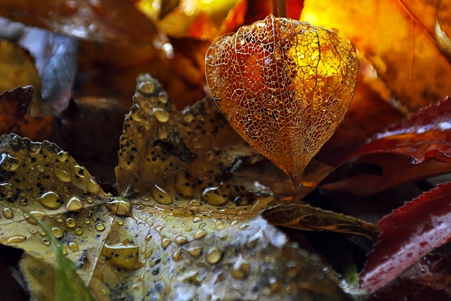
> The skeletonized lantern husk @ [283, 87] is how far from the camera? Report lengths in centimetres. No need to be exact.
20
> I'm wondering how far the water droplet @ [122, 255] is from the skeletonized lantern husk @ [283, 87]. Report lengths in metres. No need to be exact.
0.06
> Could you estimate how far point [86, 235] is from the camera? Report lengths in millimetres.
195
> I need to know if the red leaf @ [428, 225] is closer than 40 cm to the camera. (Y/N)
Y.
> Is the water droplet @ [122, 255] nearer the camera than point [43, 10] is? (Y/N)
Y.
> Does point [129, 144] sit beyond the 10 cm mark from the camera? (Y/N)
Y.
